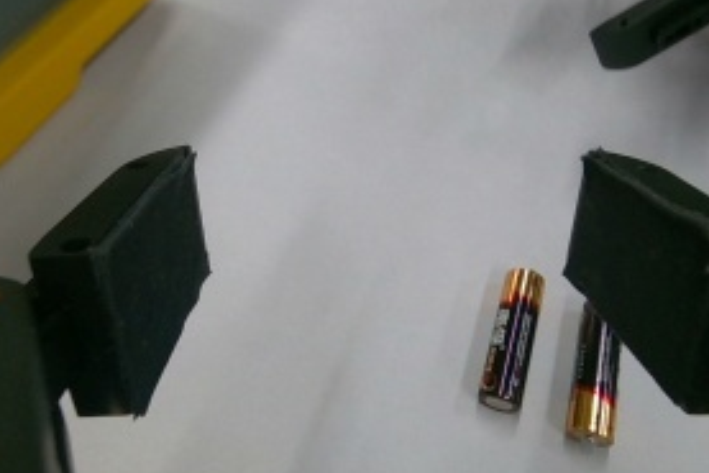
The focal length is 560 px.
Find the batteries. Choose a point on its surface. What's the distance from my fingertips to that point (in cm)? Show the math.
Where the fingertips would meet: at (379, 211), depth ≈ 10.8 cm
Batteries: at (510, 338), depth ≈ 18.6 cm
Forward = object depth − fingertip depth = 18.6 − 10.8 = 7.8 cm
Right of the fingertips ≈ 4.7 cm
Down from the fingertips ≈ 3.9 cm
Distance = √(forward² + right² + down²) = √(7.8² + 4.7² + 3.9²) = 9.9 cm
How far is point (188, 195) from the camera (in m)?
0.108
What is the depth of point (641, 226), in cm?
9.3
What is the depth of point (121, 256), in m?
0.081
